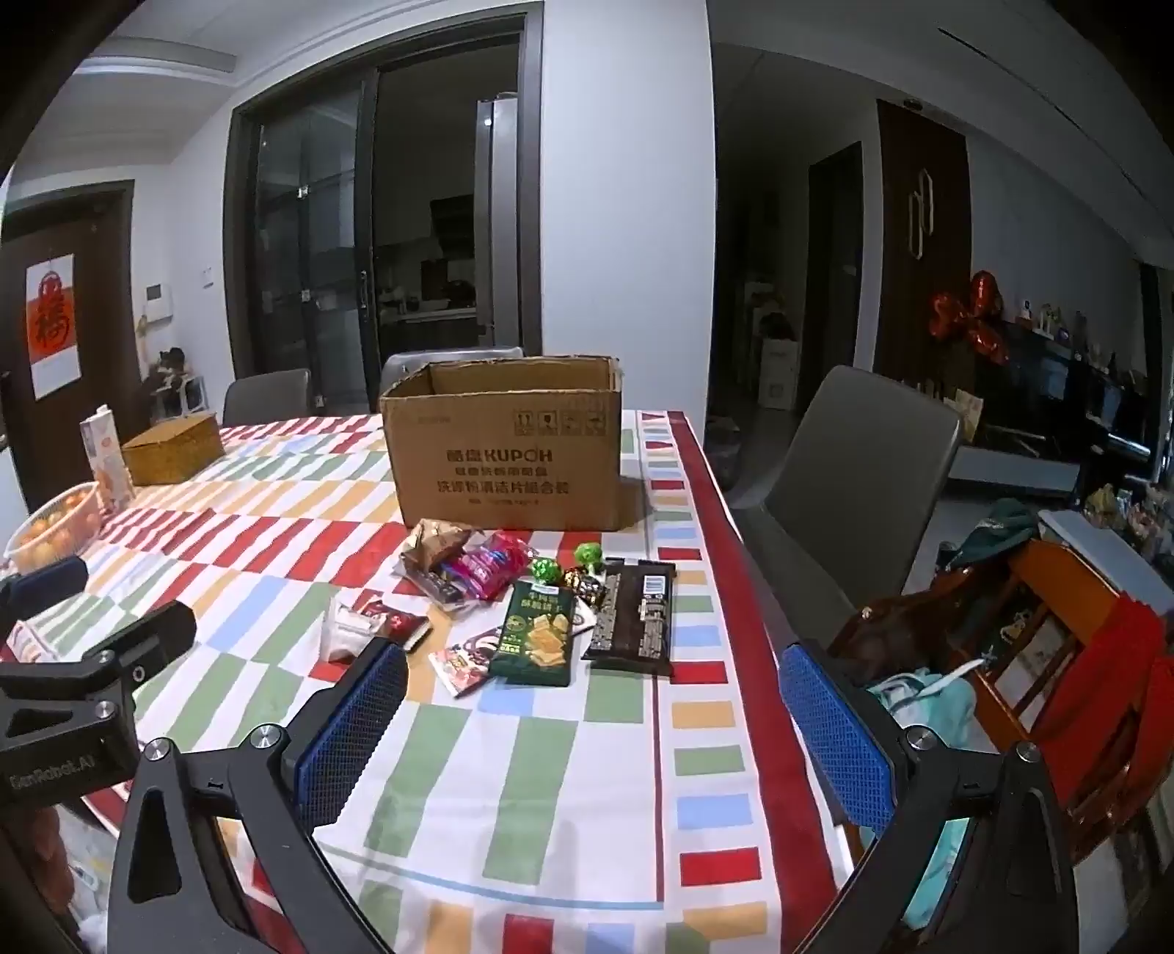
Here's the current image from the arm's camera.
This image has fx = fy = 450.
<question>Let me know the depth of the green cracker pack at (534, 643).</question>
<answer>300 mm</answer>
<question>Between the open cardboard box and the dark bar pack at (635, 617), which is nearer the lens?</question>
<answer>The dark bar pack</answer>
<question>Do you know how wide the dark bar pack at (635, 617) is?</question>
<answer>56 mm</answer>
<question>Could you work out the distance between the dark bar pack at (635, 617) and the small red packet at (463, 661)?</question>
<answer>129 mm</answer>
